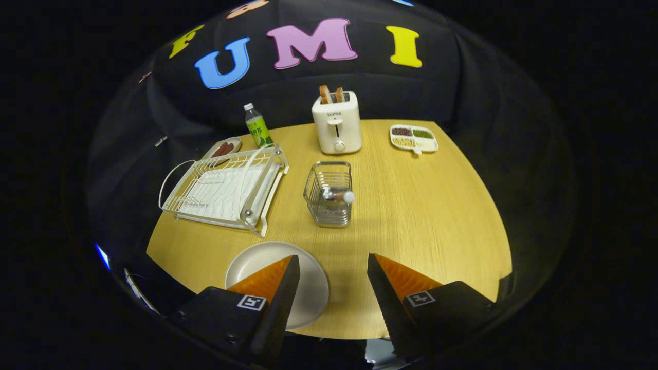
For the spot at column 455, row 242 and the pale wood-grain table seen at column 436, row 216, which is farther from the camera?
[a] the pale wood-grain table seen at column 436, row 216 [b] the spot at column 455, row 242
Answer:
[a] the pale wood-grain table seen at column 436, row 216
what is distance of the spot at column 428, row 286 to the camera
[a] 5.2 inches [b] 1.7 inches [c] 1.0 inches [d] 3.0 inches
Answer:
[d] 3.0 inches
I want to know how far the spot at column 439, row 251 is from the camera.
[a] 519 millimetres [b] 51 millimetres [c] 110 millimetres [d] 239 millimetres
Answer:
[d] 239 millimetres
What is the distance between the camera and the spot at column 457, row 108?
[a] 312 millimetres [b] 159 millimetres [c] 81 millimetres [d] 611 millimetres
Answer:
[d] 611 millimetres
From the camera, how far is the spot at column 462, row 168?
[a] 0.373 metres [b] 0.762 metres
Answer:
[a] 0.373 metres
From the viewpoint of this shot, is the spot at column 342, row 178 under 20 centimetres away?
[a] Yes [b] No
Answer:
[b] No
